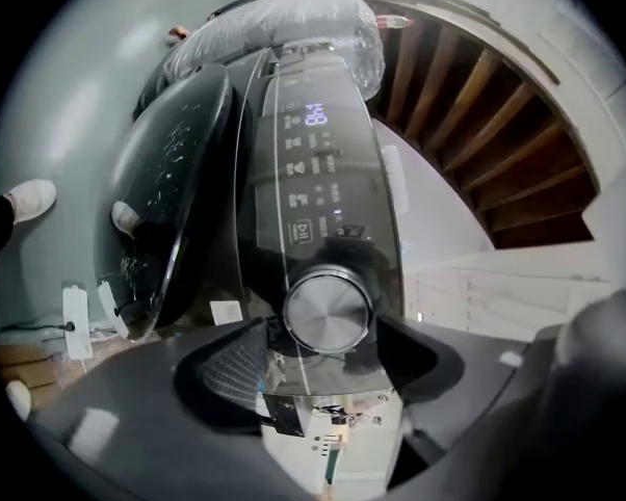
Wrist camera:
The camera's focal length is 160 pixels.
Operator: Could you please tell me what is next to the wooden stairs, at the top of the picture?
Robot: something wrapped in clear plastic
Operator: distance camera the washing machine @ (x=319, y=178)
Report lengths in cm.
Robot: Looks like 12.0 centimetres.
Operator: Find the real distance, not the image one, between the round silver dial @ (x=329, y=311) and pixel (x=312, y=238). Report lengths in cm.
Robot: approx 5.5 centimetres
Operator: Is pixel (x=444, y=245) farther from the camera than pixel (x=250, y=310), or is it the other way around?
Robot: It would be pixel (x=444, y=245).
Operator: Estimate how far from the lens the round silver dial @ (x=329, y=311) is. Report lengths in cm.
Robot: Looks like 10.3 centimetres.
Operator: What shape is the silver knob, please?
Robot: The silver knob is round.
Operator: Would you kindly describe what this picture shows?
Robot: A gripper is held in front of a washing machine with a dark door, a lit display and a silver knob, with a curved wooden staircase nearby.
